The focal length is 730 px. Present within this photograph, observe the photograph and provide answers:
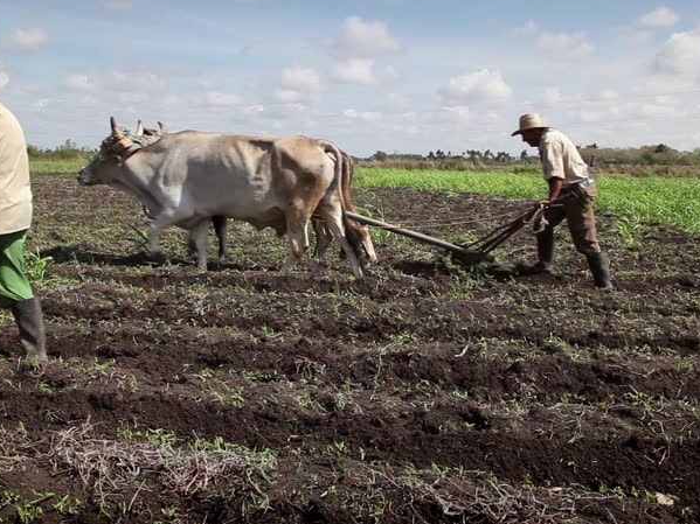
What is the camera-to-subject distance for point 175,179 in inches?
333

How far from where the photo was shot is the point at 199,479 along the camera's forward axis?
3.38 m

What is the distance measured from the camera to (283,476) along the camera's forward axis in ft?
11.2

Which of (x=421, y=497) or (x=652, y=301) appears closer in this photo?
(x=421, y=497)

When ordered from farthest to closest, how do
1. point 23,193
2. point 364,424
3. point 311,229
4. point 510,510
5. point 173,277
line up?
point 311,229 → point 173,277 → point 23,193 → point 364,424 → point 510,510

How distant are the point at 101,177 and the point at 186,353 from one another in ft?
14.8

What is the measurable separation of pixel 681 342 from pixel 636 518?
2.68m

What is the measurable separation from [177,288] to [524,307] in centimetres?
329

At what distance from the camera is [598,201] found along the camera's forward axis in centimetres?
1716

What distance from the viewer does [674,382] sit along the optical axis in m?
4.61

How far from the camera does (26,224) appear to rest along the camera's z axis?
4822 mm

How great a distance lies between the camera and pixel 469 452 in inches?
147

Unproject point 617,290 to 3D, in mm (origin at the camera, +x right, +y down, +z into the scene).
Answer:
(2783, 292, 7585)

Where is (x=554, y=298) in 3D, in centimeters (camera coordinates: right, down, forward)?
(192, 34, 685)

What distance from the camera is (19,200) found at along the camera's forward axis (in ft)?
15.6

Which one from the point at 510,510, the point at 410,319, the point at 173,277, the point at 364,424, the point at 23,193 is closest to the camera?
the point at 510,510

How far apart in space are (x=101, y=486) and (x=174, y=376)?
137 centimetres

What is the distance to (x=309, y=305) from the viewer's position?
20.7 feet

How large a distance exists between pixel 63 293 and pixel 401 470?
4.26 m

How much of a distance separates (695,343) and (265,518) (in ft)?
12.5

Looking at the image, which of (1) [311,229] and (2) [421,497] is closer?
(2) [421,497]

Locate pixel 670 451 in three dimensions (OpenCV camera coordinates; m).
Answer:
(1.63, 0.97, 3.72)

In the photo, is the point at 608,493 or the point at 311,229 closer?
the point at 608,493
